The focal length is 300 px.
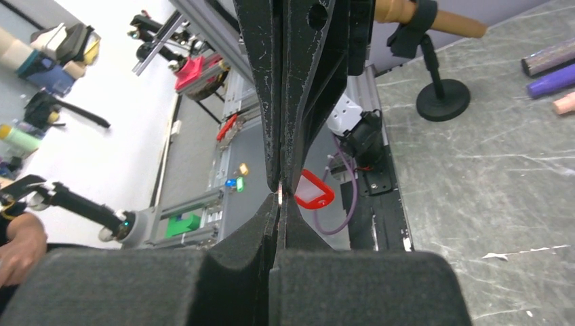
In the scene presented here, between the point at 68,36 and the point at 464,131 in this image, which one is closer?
the point at 464,131

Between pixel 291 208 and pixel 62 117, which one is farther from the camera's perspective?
pixel 62 117

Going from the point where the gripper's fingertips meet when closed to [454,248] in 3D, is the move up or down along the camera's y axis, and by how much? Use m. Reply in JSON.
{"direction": "down", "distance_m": 0.131}

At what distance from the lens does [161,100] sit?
10.119 ft

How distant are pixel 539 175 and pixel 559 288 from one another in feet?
0.59

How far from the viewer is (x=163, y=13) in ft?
10.93

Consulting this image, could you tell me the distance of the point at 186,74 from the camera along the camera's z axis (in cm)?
138.3

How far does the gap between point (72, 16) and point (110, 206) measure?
1684 millimetres

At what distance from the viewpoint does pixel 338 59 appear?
0.503ft

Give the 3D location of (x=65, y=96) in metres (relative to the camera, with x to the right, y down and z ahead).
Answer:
(-1.788, -0.509, 2.288)

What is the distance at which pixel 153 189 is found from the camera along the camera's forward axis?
104.98 inches

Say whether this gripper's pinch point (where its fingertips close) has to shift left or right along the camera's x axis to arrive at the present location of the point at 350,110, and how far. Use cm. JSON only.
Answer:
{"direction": "right", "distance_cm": 11.6}

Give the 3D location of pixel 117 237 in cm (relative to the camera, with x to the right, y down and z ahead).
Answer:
(-55.1, 23.8, 91.8)

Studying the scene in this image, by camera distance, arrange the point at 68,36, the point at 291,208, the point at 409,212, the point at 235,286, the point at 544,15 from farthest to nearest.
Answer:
the point at 68,36
the point at 544,15
the point at 409,212
the point at 291,208
the point at 235,286

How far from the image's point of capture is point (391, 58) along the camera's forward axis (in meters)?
0.80

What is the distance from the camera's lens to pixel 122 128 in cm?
256.9

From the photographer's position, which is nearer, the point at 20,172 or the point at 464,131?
the point at 464,131

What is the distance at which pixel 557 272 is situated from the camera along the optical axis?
423mm

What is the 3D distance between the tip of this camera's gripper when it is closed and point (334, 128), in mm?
439

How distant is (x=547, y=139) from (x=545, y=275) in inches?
9.26

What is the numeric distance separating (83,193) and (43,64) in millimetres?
1065

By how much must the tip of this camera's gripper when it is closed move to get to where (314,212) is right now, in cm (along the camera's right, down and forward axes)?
(5.6, 10.1, 54.1)

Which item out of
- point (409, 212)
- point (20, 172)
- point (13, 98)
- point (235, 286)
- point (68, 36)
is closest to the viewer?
point (235, 286)

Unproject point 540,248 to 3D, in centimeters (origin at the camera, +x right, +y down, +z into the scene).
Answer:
(38.0, 13.3, 44.5)

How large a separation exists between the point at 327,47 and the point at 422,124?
1.895 feet

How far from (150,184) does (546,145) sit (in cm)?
277.1

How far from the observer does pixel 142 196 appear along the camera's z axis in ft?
8.38
